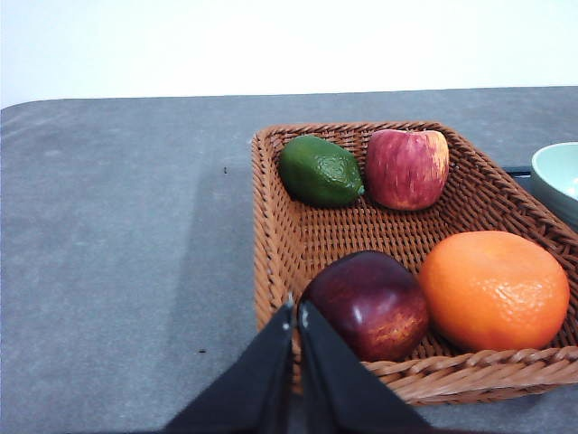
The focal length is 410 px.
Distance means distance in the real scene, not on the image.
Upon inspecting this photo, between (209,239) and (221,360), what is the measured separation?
127 mm

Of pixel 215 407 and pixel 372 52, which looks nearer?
pixel 215 407

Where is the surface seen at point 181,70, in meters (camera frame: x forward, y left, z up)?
(0.665, 0.193, 0.236)

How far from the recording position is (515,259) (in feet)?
0.713

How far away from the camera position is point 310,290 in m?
0.219

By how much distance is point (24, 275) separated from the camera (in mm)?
312

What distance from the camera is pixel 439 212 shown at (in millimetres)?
368

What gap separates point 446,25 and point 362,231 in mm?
500

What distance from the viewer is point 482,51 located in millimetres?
707

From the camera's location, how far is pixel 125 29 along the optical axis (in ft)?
2.048

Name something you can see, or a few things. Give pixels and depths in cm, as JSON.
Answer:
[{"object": "dark red apple", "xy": [370, 302], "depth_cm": 19.8}]

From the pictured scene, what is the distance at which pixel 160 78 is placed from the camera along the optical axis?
0.669 metres

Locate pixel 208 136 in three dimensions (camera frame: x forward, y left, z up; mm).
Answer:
(549, 124, 107)

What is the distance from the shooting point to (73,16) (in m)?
0.606

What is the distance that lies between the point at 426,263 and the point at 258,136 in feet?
0.682

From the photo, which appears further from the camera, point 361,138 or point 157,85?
point 157,85

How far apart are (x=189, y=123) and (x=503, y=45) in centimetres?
54.3
